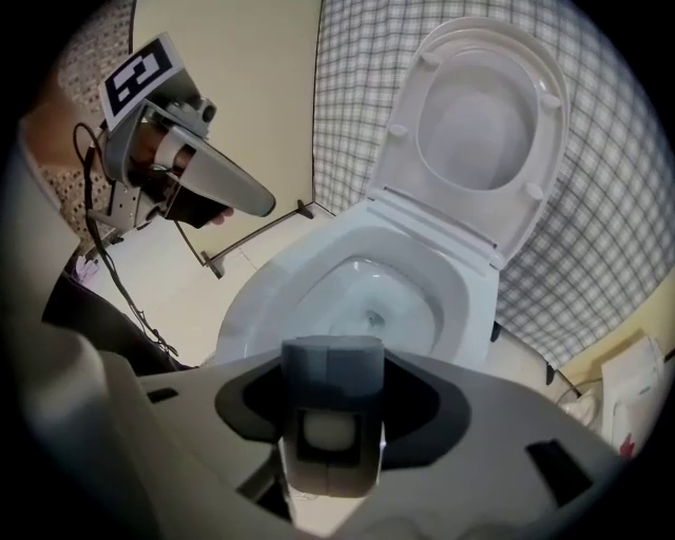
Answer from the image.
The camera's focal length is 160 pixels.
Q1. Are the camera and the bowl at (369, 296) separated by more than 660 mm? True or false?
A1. False

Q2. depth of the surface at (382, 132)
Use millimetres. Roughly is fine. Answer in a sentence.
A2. It's 530 mm away.

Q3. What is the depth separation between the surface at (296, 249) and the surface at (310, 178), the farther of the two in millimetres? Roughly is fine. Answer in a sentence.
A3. That's about 756 mm.

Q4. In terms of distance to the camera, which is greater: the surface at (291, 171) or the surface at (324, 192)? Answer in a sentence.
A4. The surface at (324, 192) is further away.

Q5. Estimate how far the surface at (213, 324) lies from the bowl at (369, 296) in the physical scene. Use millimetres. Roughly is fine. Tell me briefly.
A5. Just about 640 mm.

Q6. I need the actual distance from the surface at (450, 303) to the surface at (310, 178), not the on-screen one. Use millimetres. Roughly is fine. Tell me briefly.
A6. About 1112 mm.

